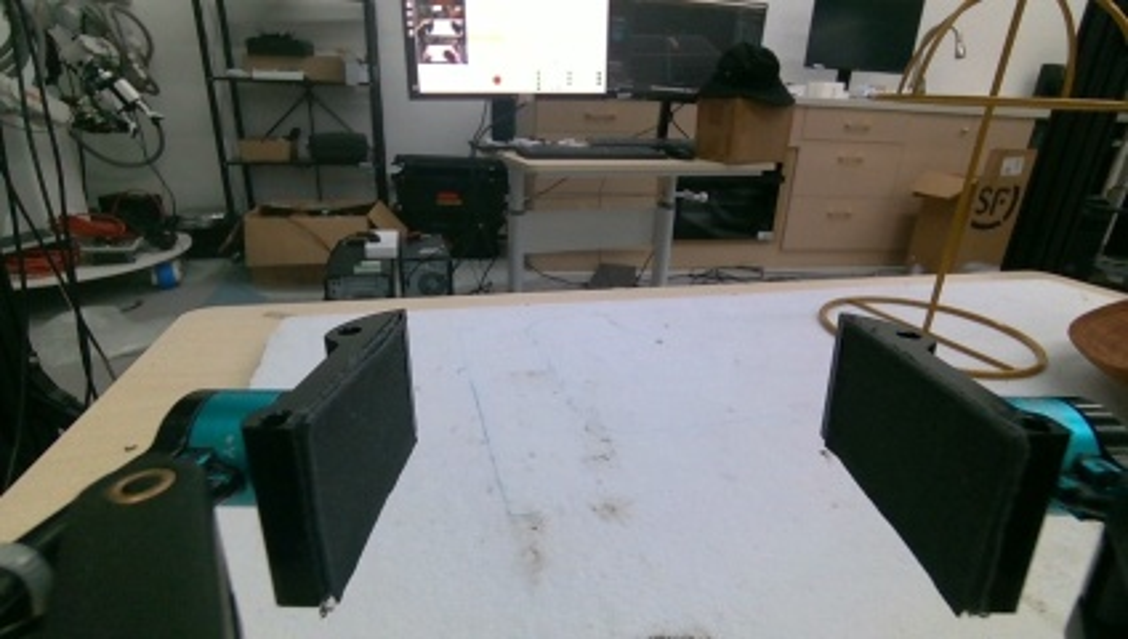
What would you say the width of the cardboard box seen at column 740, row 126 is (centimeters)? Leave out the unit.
16.7
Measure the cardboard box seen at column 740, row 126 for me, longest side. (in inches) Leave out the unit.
10.5
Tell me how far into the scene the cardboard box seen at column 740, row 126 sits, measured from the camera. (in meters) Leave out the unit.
1.632
